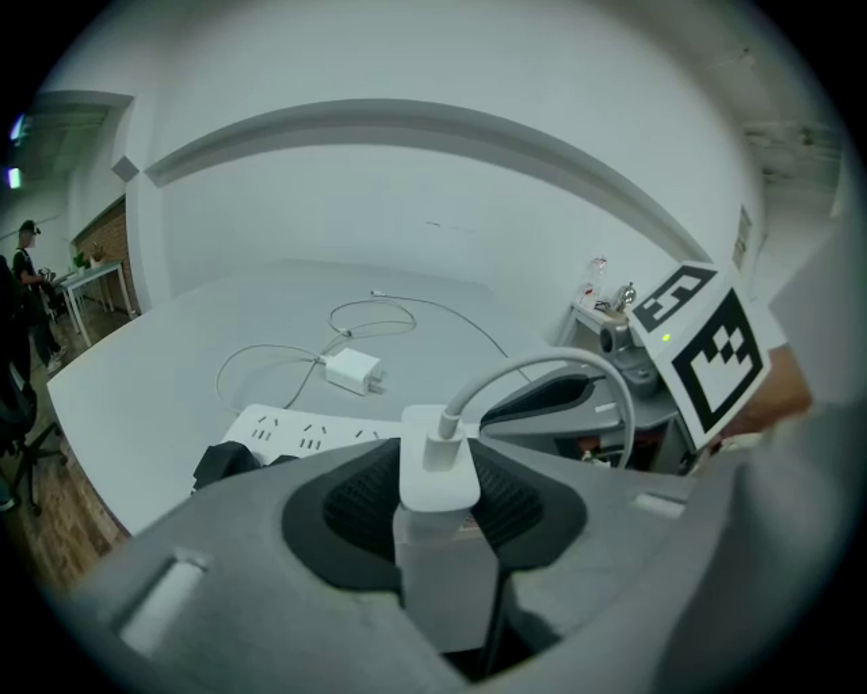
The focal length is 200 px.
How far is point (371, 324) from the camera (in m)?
0.39
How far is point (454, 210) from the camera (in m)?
0.86
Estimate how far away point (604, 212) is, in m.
0.80
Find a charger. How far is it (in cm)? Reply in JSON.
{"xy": [350, 369], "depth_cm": 22.1}
